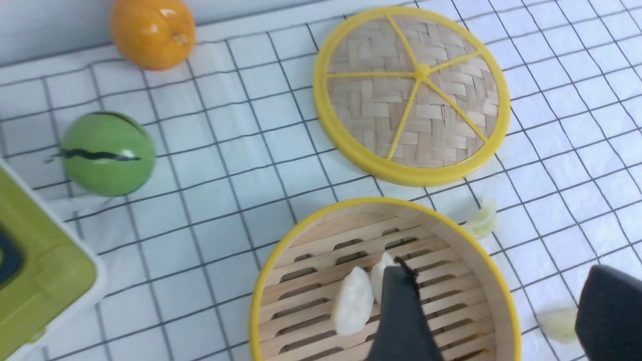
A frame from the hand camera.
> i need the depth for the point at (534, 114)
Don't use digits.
fifty-three centimetres
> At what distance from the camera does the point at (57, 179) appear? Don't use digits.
forty-one centimetres
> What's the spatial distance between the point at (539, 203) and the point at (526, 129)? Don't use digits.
nine centimetres
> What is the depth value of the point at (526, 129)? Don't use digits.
fifty-two centimetres
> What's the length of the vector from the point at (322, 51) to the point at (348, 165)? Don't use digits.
thirteen centimetres
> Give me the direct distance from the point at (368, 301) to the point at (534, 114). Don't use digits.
thirty-two centimetres
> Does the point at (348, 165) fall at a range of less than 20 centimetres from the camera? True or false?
false
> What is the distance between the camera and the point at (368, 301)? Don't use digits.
thirty-seven centimetres
